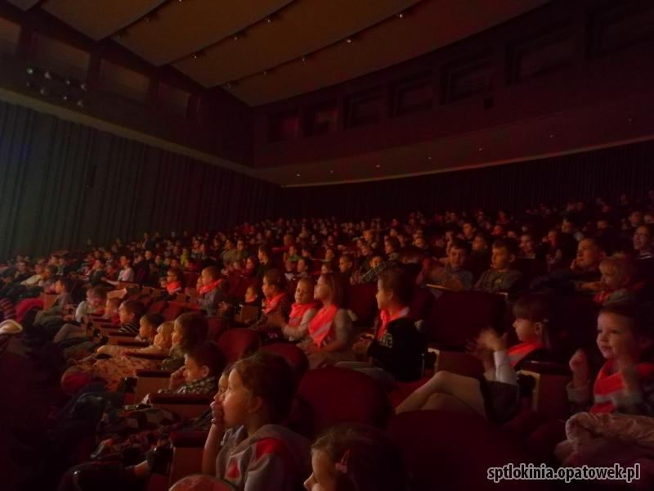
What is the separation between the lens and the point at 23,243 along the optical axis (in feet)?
26.3

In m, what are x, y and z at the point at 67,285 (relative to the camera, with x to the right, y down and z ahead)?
(-2.51, 0.38, 4.75)

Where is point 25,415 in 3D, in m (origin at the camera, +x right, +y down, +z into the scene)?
(-1.44, 0.81, 2.36)

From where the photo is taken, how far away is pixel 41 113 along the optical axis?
26.5ft

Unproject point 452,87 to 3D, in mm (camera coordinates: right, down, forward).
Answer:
(1839, -2307, 7215)

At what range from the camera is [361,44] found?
7.36 meters

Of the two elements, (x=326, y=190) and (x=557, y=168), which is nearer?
(x=557, y=168)

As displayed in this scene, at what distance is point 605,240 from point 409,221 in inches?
165

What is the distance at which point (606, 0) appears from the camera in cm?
555

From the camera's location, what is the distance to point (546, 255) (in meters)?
3.77

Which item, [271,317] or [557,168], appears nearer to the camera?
[271,317]

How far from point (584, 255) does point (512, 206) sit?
17.8 ft

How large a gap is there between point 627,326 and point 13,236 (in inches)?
349

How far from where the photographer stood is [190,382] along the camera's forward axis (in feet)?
5.84

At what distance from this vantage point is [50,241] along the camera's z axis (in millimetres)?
8328

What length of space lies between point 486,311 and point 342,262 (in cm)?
194

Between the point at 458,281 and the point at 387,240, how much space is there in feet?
4.29

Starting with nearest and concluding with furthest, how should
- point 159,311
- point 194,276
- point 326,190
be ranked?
point 159,311, point 194,276, point 326,190

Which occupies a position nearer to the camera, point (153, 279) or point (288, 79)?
point (153, 279)

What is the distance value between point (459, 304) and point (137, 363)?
4.87 feet

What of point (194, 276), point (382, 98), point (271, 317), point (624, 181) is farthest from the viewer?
point (382, 98)

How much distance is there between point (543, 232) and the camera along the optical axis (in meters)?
5.15

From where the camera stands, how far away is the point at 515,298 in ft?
8.21
